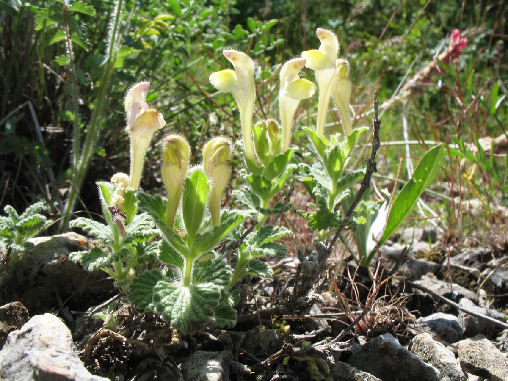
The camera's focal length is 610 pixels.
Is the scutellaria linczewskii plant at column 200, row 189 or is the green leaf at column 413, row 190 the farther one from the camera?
green leaf
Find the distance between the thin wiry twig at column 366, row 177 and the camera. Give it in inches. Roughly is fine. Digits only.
7
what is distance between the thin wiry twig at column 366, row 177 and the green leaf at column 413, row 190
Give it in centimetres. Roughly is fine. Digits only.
8
